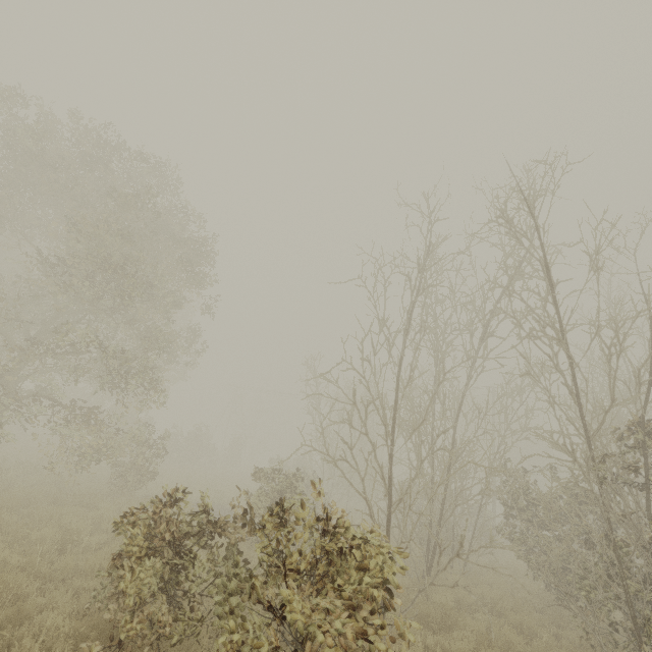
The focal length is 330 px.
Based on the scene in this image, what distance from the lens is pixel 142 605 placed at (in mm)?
4035

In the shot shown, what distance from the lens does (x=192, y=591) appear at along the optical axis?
173 inches

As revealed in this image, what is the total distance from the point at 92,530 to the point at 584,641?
13.3 metres

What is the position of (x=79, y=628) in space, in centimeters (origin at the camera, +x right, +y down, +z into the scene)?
(-335, 412, 444)

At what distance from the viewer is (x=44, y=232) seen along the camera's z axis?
47.1 feet

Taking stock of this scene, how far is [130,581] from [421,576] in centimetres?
1066

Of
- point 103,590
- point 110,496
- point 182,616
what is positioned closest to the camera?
point 182,616

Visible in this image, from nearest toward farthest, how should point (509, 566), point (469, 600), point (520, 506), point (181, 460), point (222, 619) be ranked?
1. point (222, 619)
2. point (469, 600)
3. point (520, 506)
4. point (509, 566)
5. point (181, 460)

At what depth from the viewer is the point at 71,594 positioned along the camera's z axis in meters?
5.82

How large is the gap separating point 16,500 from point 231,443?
29.7 m

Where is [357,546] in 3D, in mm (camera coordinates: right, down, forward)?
(374, 2657, 3928)

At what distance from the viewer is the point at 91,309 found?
11.8 metres

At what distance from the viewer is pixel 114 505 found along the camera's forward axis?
1079cm

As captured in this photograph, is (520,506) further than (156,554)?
Yes

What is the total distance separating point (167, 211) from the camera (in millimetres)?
14836

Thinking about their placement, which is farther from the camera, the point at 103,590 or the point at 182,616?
the point at 103,590

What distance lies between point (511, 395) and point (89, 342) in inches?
661

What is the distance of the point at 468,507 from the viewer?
1262 cm

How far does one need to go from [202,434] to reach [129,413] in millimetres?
7036

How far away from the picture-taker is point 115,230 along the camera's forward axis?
10984 millimetres

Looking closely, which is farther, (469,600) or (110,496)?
(110,496)

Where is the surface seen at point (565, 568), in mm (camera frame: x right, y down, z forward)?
(7612, 7709, 10344)
